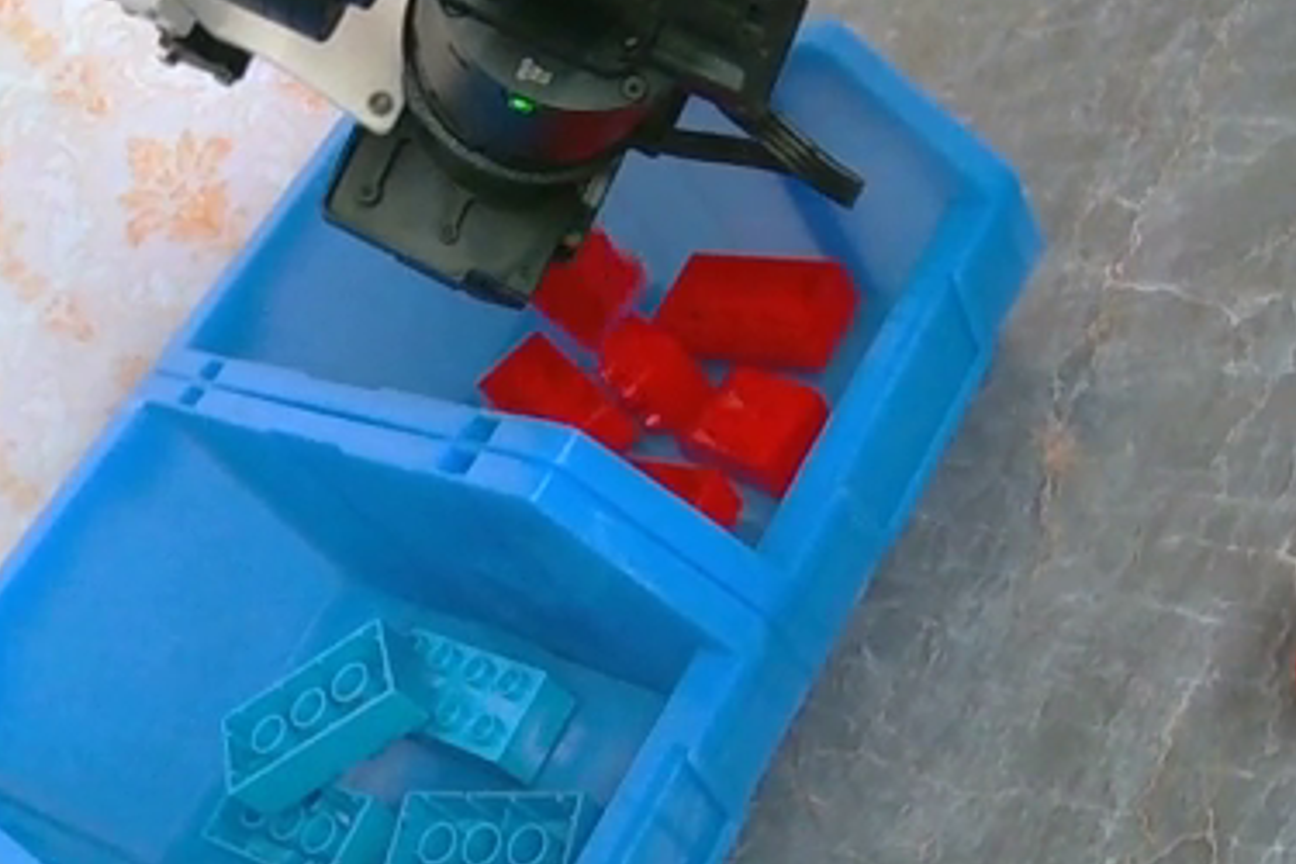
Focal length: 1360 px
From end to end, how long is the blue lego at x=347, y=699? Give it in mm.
Somewhere around 70mm.
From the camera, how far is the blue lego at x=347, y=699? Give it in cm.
The blue lego at x=347, y=699 sits about 41.1cm away.
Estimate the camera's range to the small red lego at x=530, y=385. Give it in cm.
Roughly 49.6cm.
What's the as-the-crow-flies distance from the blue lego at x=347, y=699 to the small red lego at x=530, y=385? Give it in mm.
Close to 144mm.
